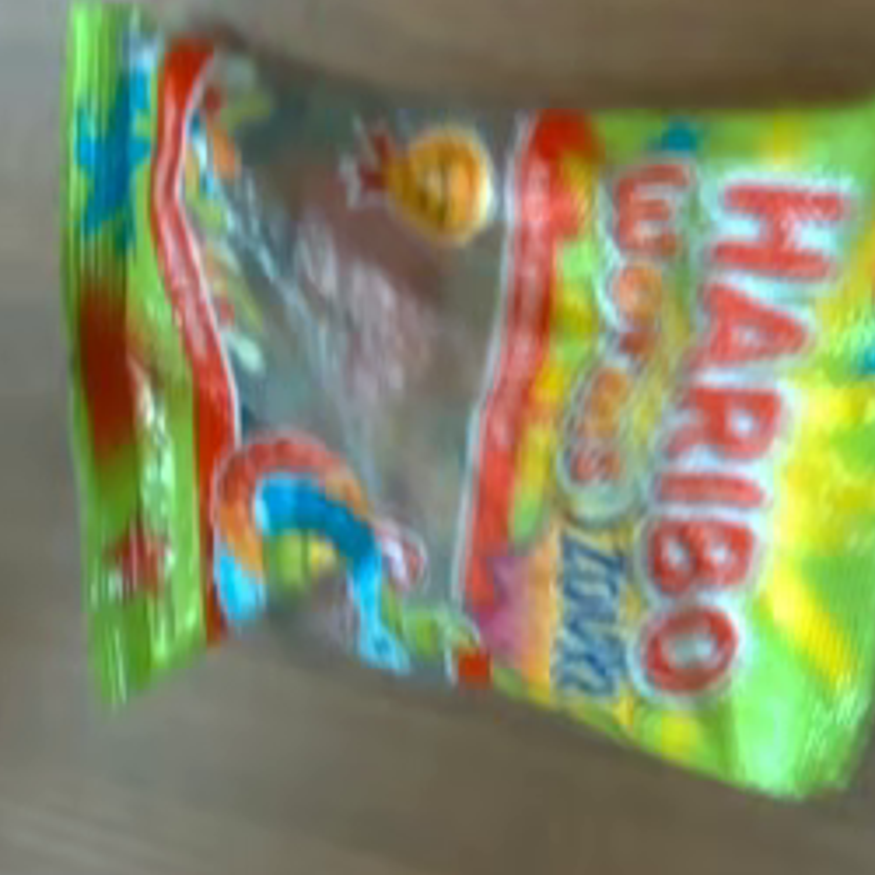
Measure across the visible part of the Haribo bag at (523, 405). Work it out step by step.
Real span ≈ 12.9 cm
Edge pixels: (492, 687), (556, 110)
Apparent span = √((556 - 492)² + (687 - 110)²) = 581 px
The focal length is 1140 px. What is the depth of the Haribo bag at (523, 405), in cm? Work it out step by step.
Distance = focal length × real span / apparent span = 1140 × 12.9 / 581 = 25.3 cm
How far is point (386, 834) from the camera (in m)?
0.293
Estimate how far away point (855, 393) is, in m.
0.225
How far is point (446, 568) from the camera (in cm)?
25.7
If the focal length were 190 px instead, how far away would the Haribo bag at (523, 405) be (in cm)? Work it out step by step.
Distance = focal length × real span / apparent span = 190 × 12.9 / 581 = 4.2 cm
